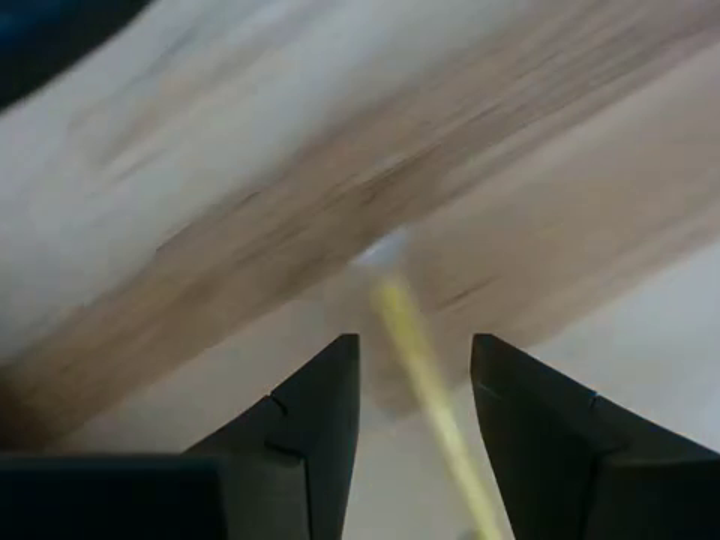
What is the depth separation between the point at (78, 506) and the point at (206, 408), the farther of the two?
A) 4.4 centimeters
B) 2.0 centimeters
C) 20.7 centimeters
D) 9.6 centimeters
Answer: D)
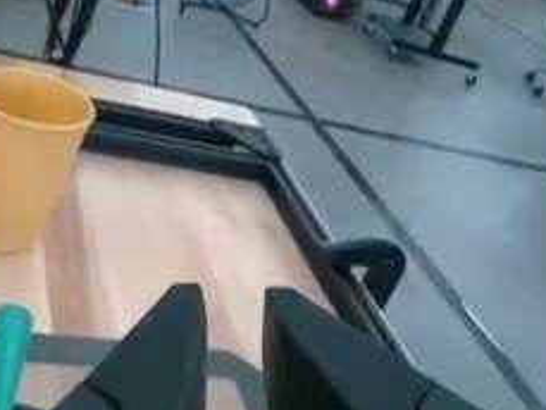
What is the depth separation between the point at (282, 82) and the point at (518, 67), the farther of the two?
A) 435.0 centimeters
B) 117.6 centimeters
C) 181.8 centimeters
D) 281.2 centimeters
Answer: C)
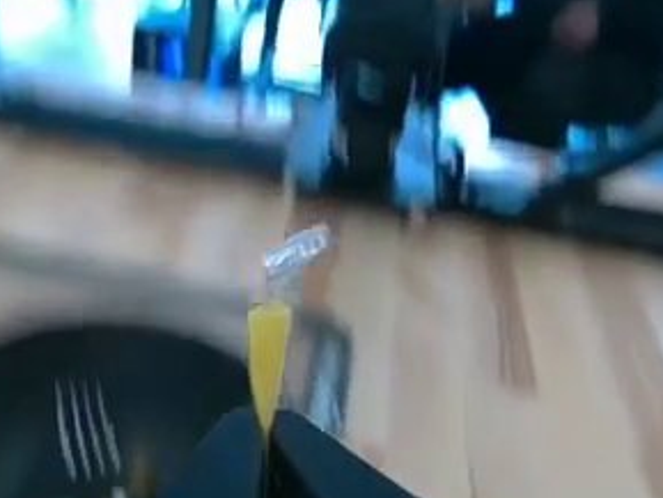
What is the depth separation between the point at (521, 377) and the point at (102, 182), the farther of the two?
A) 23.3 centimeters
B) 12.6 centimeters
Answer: B)
